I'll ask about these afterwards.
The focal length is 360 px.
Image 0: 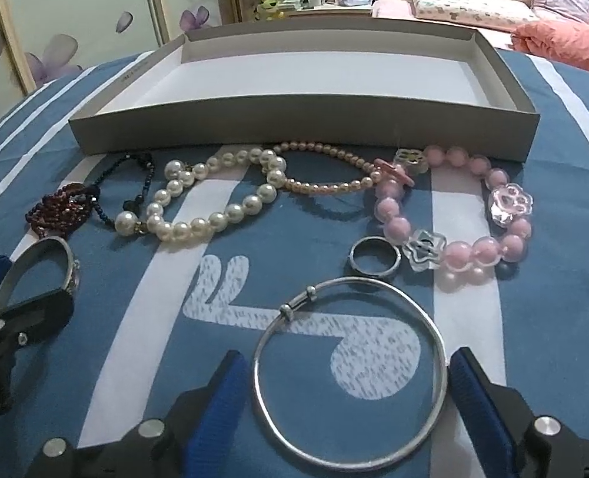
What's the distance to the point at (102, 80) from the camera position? In this image, the depth of the point at (102, 80) is roughly 418 millimetres.
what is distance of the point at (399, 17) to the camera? The camera sees the point at (399, 17) at a depth of 1488 millimetres.
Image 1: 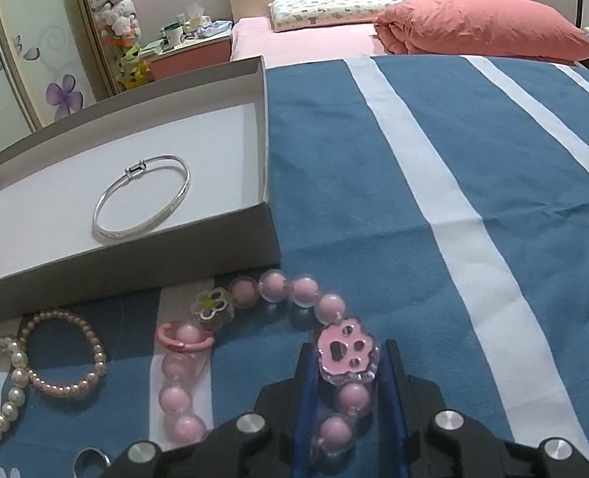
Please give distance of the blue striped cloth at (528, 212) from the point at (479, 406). distance from the blue striped cloth at (528, 212) to the point at (479, 406) is roughly 111 millimetres
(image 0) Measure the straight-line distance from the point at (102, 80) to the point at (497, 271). Measured point to point, the point at (102, 80) and the point at (497, 271) are 512 millimetres apart.
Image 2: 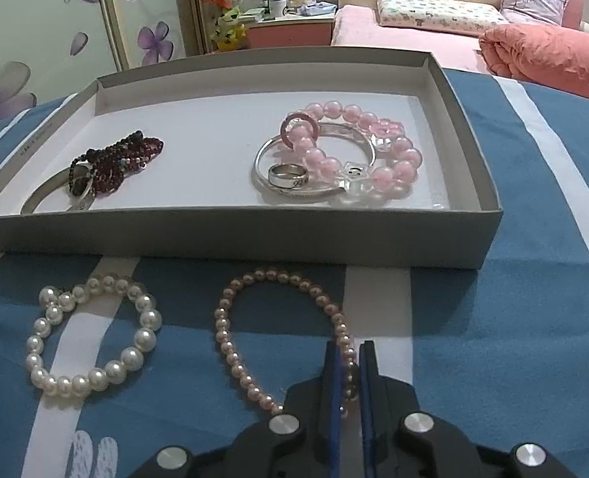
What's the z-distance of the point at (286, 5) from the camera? The point at (286, 5) sits 1736 millimetres from the camera.
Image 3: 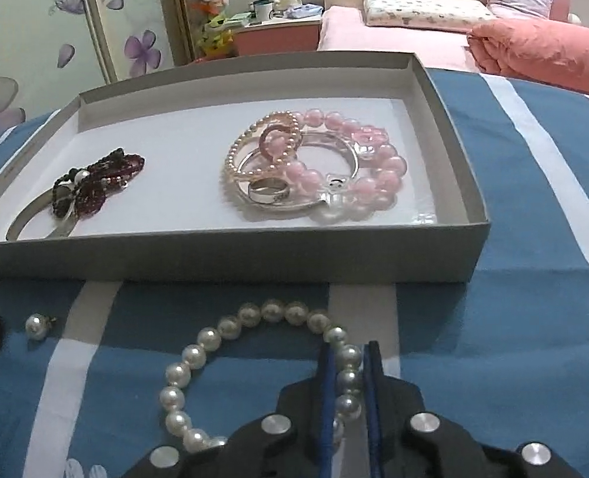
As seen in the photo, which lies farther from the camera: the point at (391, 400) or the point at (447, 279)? Of the point at (391, 400) and the point at (447, 279), the more distant from the viewpoint is the point at (447, 279).
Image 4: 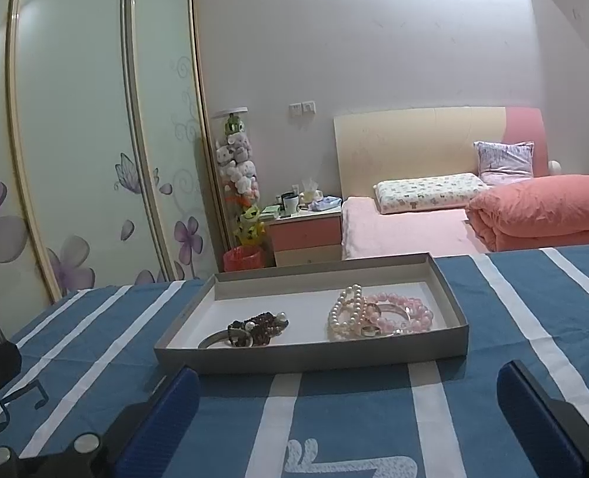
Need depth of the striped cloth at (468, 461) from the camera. The range from the camera to the striped cloth at (468, 461) is 196 millimetres.
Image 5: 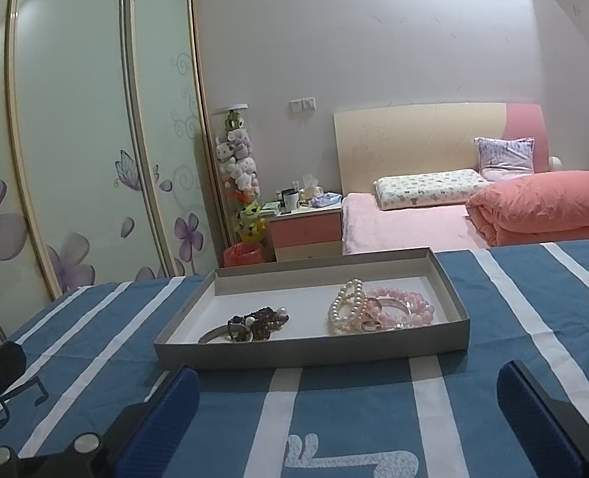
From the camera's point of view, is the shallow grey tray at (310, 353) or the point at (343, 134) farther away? Between the point at (343, 134) and the shallow grey tray at (310, 353), the greater distance from the camera belongs to the point at (343, 134).
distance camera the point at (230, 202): The point at (230, 202) has a depth from the camera of 2419 millimetres.
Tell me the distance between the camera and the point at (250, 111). Looking through the camera, the point at (250, 111) is about 2406 millimetres away.
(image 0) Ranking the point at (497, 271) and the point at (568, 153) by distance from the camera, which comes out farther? Out of the point at (497, 271) and the point at (568, 153), the one further from the camera is the point at (568, 153).
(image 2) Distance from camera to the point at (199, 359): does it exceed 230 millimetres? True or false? False
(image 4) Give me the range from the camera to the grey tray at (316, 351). The grey tray at (316, 351) lies at roughly 329 millimetres from the camera.
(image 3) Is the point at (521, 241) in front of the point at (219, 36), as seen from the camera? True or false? True
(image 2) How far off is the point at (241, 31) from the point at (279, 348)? The point at (241, 31) lies at a distance from the point at (279, 348) of about 2149 millimetres.
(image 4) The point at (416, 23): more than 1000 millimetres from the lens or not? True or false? True
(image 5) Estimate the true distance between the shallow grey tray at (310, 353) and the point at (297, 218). Measured point to point, the shallow grey tray at (310, 353) and the point at (297, 218) are 1900 millimetres apart.
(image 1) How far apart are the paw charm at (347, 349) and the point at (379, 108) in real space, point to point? A straight line from the paw charm at (347, 349) to the point at (379, 108) would be 201 millimetres long.
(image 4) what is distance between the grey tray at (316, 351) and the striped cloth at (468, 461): The straight-line distance between the grey tray at (316, 351) and the striped cloth at (468, 461) is 173 millimetres.
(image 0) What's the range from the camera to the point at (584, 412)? The estimated depth of the point at (584, 412) from the camera is 89 millimetres.
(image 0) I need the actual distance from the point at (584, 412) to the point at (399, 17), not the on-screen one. The direct distance between the point at (584, 412) and the point at (399, 17) works out to 1859 millimetres.
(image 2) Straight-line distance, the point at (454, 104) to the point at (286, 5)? Taking depth into account, the point at (454, 104) and the point at (286, 5) are 1981 millimetres apart.
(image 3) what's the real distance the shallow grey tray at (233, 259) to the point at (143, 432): Taking depth into account, the shallow grey tray at (233, 259) and the point at (143, 432) are 78 millimetres apart.
